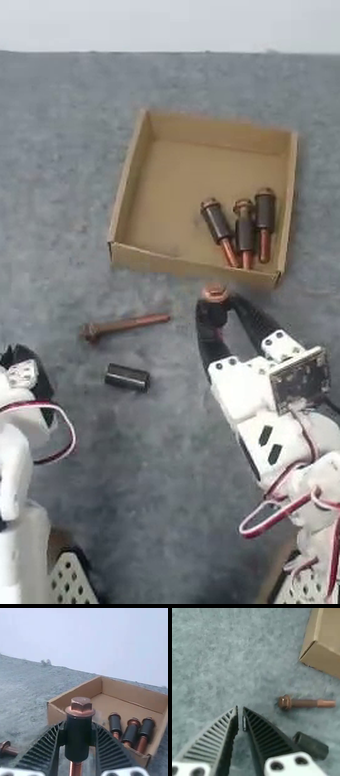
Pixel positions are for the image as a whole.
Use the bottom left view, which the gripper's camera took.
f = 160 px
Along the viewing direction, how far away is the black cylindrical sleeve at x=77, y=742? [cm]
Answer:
Around 11 centimetres
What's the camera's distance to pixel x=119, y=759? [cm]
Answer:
Around 8 centimetres
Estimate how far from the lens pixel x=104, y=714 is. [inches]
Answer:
Around 11 inches
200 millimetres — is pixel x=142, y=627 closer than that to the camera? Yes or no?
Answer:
No
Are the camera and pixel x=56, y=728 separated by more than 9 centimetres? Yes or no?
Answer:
Yes
